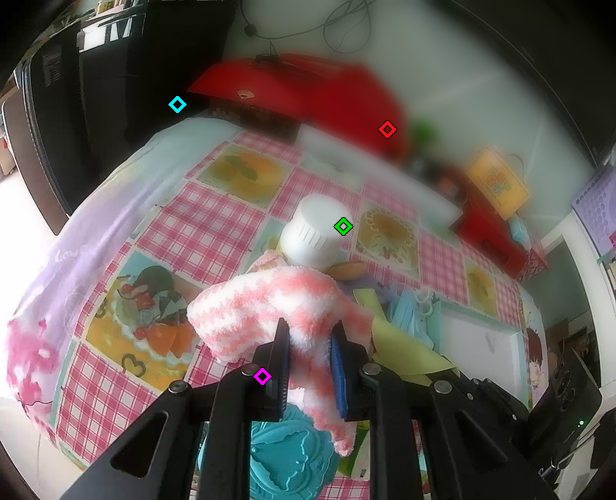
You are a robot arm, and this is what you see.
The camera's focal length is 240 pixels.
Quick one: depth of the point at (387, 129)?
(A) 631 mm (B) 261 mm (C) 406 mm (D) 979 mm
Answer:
C
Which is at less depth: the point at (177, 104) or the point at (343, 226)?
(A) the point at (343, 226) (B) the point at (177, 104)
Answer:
A
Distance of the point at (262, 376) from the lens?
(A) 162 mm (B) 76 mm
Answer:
B
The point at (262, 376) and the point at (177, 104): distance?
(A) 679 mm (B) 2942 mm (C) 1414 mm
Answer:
A
